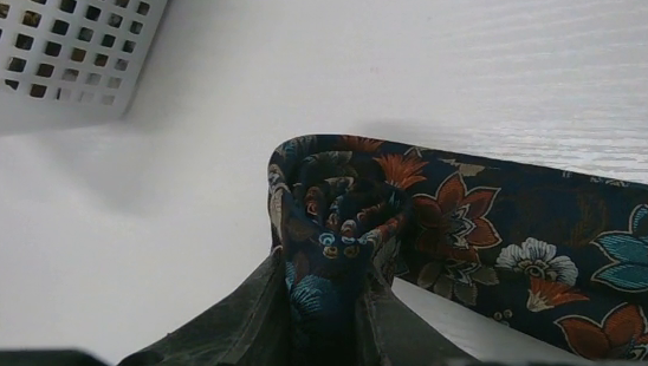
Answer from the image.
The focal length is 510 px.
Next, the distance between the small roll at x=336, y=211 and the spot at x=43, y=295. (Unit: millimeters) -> ~286 mm
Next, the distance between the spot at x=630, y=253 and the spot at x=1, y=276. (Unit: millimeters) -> ~408 mm
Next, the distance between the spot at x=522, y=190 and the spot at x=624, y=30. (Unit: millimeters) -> ~59 mm
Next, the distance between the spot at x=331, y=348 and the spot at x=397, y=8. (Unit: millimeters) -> ~147 mm
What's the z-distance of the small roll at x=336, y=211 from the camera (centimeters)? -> Approximately 14.3 cm.
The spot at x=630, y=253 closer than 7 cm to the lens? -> no
